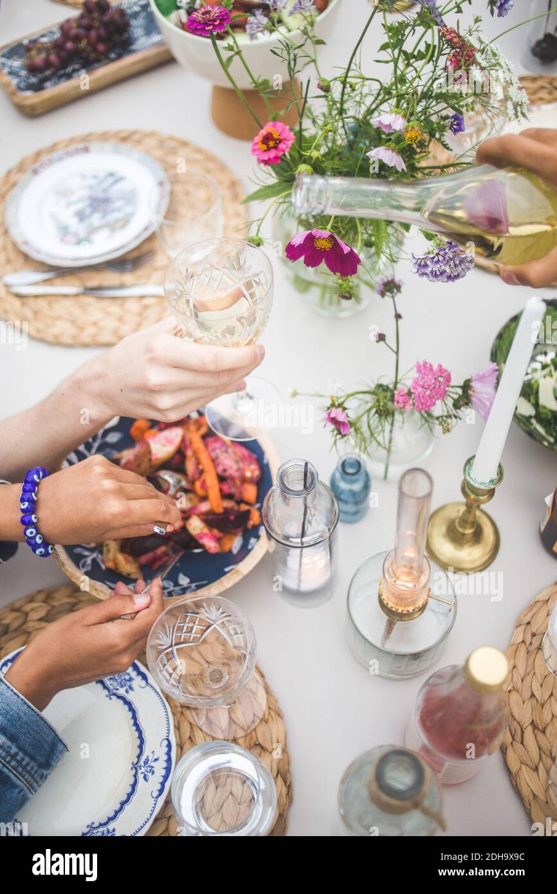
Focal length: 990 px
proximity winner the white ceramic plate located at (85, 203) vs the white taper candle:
the white taper candle
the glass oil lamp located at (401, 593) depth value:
92 centimeters
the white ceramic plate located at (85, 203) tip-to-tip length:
22 centimeters
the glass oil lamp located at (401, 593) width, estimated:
11 centimeters
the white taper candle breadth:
2 centimeters
